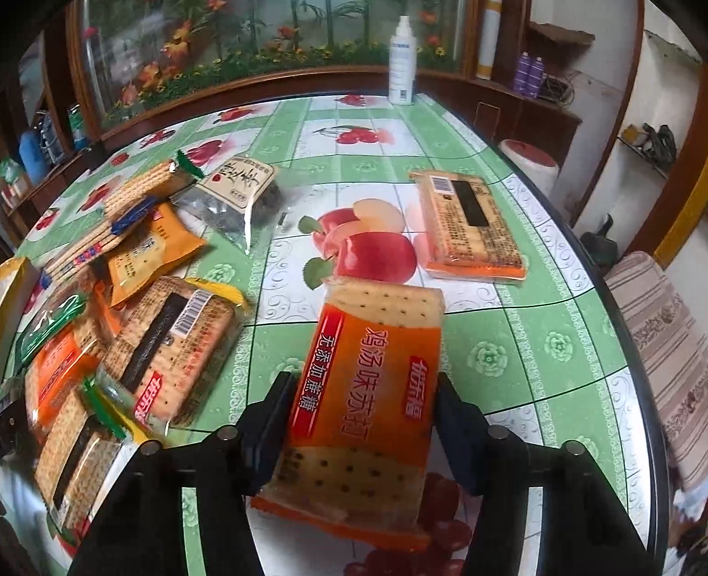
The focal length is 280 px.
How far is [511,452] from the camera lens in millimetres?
60

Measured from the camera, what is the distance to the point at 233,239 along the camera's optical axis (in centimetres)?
18.9

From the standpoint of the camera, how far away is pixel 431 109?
38.1 cm

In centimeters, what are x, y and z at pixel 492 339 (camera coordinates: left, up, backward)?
(-7.4, -2.7, -13.7)

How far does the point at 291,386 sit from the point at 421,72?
49.92 inches

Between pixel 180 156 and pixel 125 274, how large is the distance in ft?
0.342

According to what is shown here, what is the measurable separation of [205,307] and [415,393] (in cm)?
10.7

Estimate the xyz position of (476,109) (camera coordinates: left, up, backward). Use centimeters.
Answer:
(-53.7, 80.7, -98.5)

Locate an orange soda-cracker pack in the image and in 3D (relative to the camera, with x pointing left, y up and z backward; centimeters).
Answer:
(372, 383), at (-0.7, -3.6, -10.1)

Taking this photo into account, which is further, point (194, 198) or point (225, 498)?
point (194, 198)

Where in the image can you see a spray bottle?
(402,63)

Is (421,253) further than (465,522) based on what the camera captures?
Yes

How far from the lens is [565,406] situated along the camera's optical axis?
0.109m

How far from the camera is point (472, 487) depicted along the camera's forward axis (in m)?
0.057

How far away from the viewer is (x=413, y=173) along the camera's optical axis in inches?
8.89

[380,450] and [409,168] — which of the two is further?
[409,168]

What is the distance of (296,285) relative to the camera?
0.160 m

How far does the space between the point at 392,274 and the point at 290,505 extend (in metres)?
0.131

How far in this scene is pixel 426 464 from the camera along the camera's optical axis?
0.271ft

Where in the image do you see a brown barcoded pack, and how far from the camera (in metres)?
(170, 351), 0.114 metres
